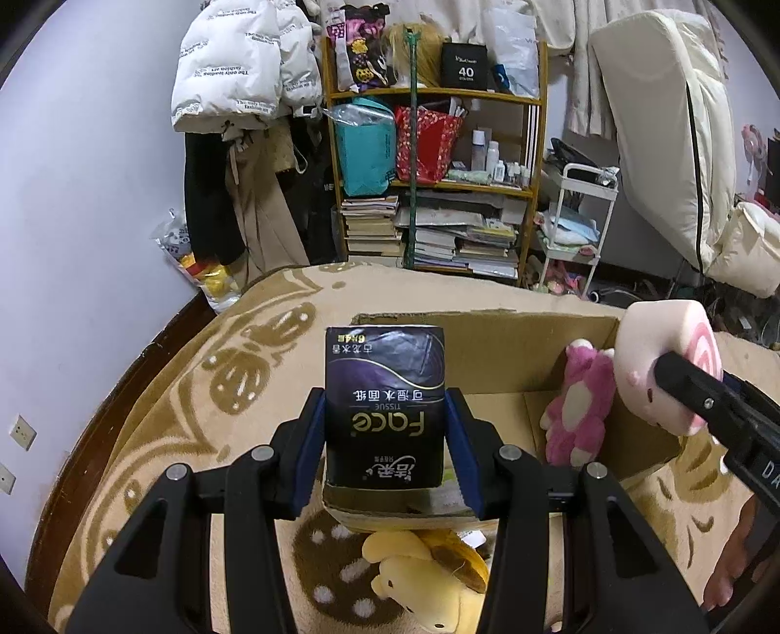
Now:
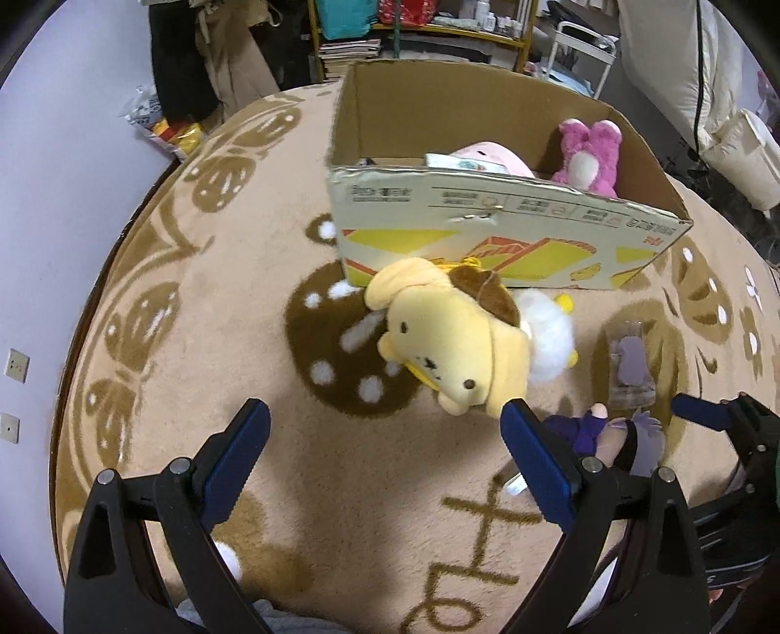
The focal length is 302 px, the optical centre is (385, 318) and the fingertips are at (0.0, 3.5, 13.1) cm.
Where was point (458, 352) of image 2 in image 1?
[431, 608]
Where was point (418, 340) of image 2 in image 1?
[401, 594]
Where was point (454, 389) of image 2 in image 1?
[427, 625]
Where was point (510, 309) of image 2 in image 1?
[477, 585]
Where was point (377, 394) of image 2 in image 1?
[369, 611]
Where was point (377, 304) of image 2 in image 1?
[371, 559]
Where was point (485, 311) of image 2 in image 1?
[456, 582]
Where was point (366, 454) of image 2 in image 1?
out of view
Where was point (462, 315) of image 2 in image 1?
[437, 585]
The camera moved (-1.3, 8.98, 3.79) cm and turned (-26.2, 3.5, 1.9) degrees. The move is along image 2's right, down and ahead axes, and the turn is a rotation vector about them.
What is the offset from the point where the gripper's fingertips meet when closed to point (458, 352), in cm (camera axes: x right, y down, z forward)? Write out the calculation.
Match in image 1: (431, 608)
Lens distortion: too large to triangulate
Depth ≈ 14.7 cm
Right of the camera = (x - centre x) × depth / focal length = (458 - 385) × 14.7 / 302 = 3.6 cm
Down from the camera = (y - centre y) × depth / focal length = (352 - 318) × 14.7 / 302 = 1.7 cm
From the fingertips = (right, down, depth) - fingertips = (3.6, 1.7, 14.7) - (0.0, 3.5, 13.1) = (3.6, -1.8, 1.6) cm
Between the fingers? no
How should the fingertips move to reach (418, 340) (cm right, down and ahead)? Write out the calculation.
Match in image 1: (401, 594)
Lens distortion: too large to triangulate
Depth ≈ 15.9 cm
Right of the camera = (x - centre x) × depth / focal length = (418 - 385) × 15.9 / 302 = 1.7 cm
Down from the camera = (y - centre y) × depth / focal length = (340 - 318) × 15.9 / 302 = 1.2 cm
From the fingertips = (right, down, depth) - fingertips = (1.7, 1.2, 15.9) - (0.0, 3.5, 13.1) = (1.7, -2.3, 2.8) cm
Between the fingers? no
